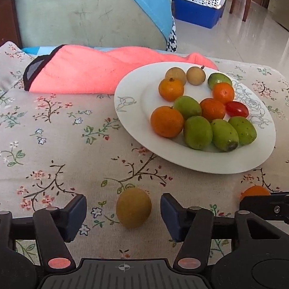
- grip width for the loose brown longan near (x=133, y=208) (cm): 2.7
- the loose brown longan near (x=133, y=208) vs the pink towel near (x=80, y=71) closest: loose brown longan
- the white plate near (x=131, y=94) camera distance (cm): 26.1
